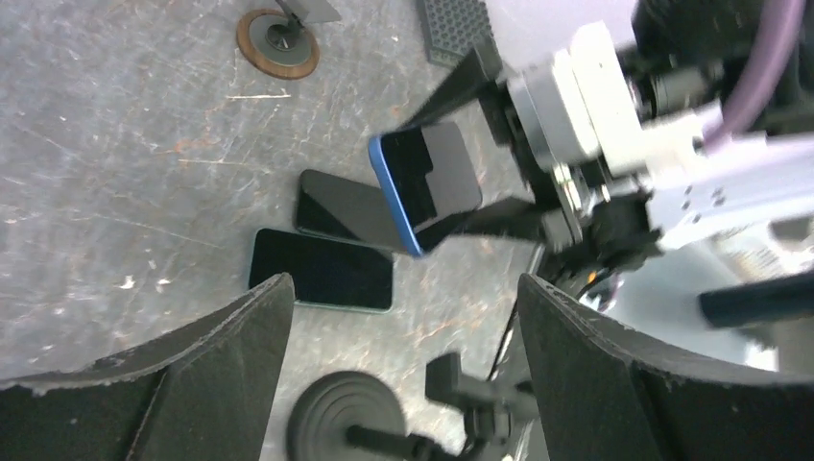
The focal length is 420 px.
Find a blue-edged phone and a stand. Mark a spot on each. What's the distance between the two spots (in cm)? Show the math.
Blue-edged phone: pixel (419, 156), depth ≈ 24.7 cm
Stand: pixel (346, 423), depth ≈ 37.1 cm
Difference across the image ≈ 22.6 cm
Depth difference = 37.1 − 24.7 = 12.4 cm
Straight-line distance = √(difference across the image² + depth difference²) = √(22.6² + 12.4²) = 25.8 cm
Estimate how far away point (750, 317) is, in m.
0.675
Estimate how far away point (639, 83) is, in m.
0.225
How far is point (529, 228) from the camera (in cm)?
24.3
